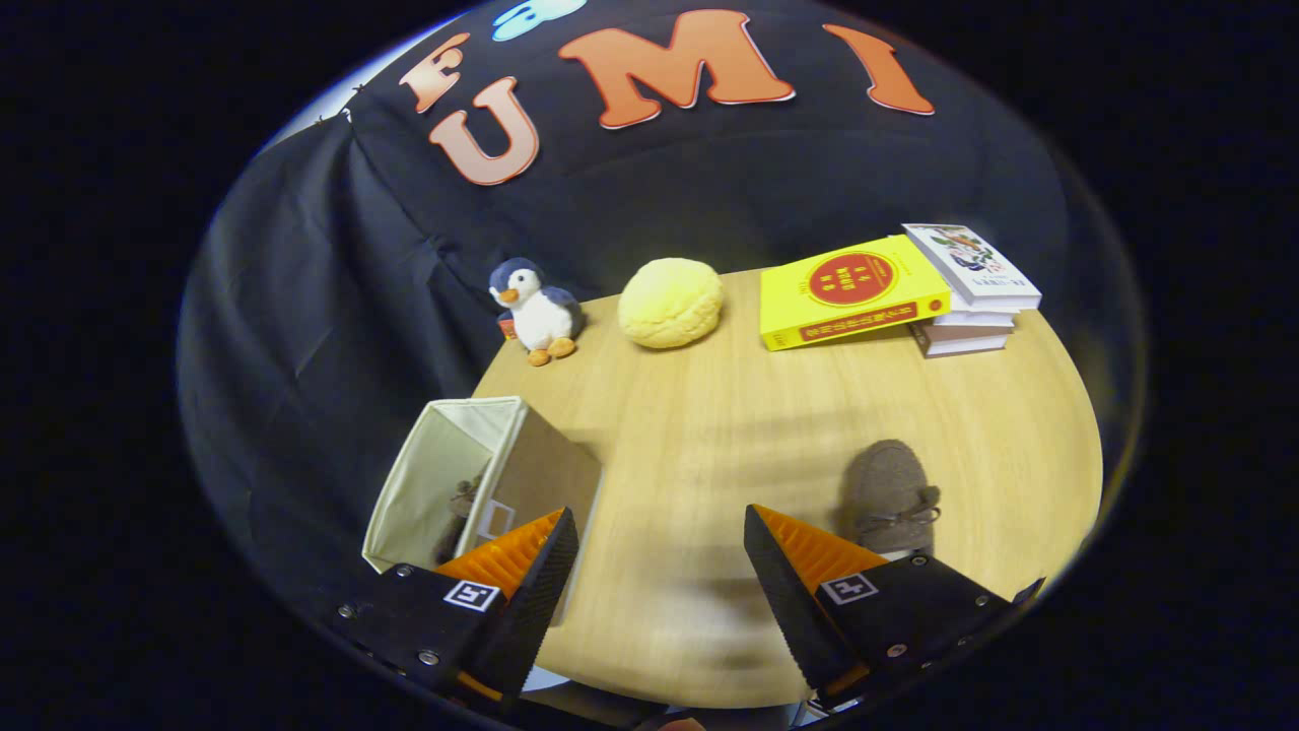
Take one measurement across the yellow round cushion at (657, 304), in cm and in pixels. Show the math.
Real size ≈ 15.7 cm
Edge pixels: (617, 304), (723, 304)
Size in the image = 723 − 617 = 106 px
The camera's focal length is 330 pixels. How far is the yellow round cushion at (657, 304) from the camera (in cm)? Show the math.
Distance from the camera = focal length × real size ÷ size in the image = 330 × 15.7 ÷ 106 = 48.9 cm
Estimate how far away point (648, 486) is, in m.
0.373
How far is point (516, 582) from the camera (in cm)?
7.9
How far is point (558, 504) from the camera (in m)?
0.308
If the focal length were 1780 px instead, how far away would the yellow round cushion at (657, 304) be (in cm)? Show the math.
Distance from the camera = focal length × real size ÷ size in the image = 1780 × 15.7 ÷ 106 = 263.6 cm
